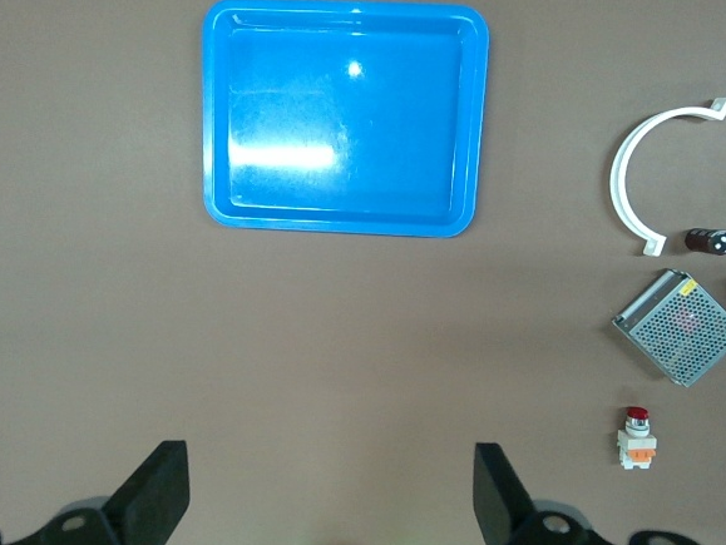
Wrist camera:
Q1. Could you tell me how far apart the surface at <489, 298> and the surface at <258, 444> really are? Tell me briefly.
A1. Approximately 377 mm.

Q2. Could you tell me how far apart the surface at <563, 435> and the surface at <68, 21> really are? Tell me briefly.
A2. Approximately 833 mm.

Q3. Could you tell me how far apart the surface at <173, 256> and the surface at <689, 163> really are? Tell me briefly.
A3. Approximately 665 mm.

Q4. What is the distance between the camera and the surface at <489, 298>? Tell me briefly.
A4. 636 mm, roughly.

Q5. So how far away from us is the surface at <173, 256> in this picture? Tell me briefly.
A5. About 638 mm.

